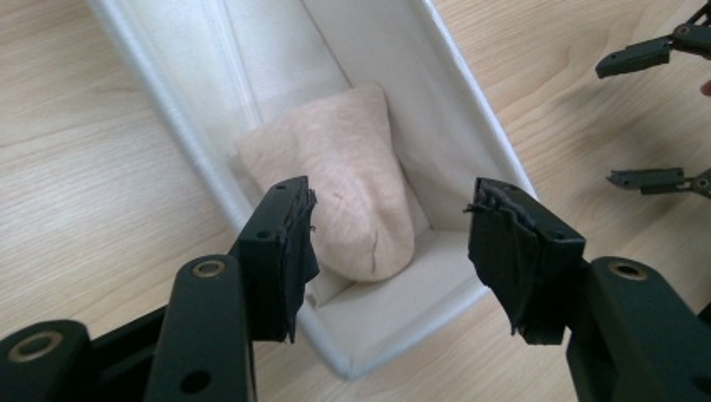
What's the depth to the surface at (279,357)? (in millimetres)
210 mm.
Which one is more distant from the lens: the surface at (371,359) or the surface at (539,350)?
The surface at (539,350).
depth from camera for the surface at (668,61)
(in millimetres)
243 mm.
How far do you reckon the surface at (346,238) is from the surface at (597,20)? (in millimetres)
315 mm.
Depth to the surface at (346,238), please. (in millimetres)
183 mm.
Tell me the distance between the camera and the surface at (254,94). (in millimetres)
215 mm.
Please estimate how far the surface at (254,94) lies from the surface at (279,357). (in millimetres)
155 mm.
